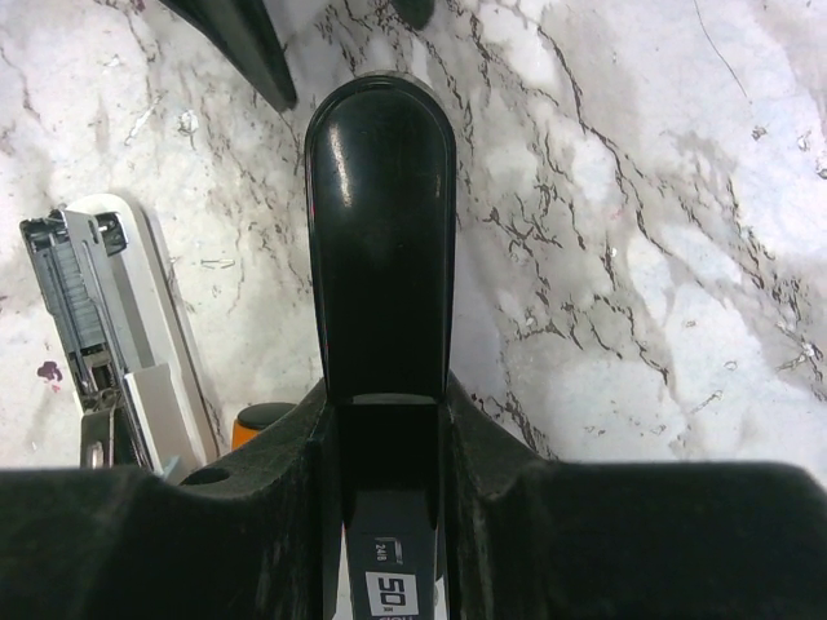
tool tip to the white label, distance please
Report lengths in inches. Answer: 2.2
